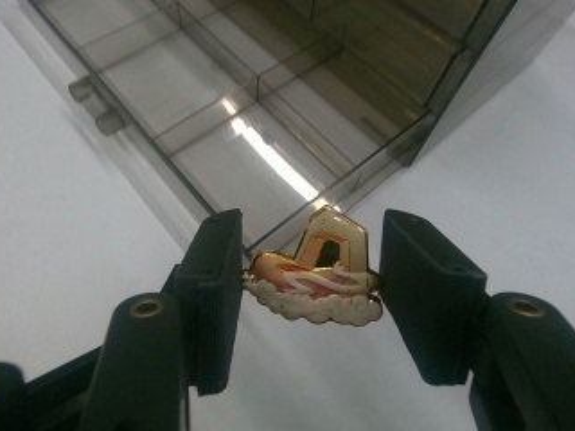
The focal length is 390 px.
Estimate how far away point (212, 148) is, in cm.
19.8
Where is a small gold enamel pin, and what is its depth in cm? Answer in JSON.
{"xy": [315, 284], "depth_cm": 8.4}
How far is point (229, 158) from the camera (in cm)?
19.6
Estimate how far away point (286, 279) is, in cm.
8.4
